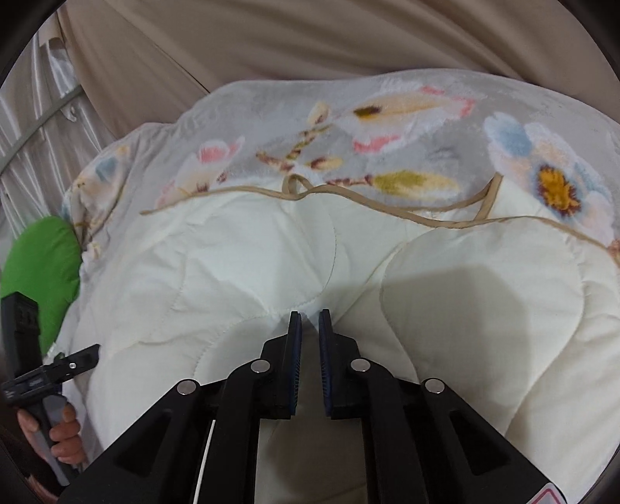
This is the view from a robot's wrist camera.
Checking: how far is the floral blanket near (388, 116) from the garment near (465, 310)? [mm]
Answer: ~214 millimeters
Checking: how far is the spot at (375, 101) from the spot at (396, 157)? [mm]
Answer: ~114 millimeters
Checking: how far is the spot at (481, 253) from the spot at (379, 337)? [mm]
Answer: ~80 millimeters
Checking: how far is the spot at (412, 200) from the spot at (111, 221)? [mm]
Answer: ~612 millimeters
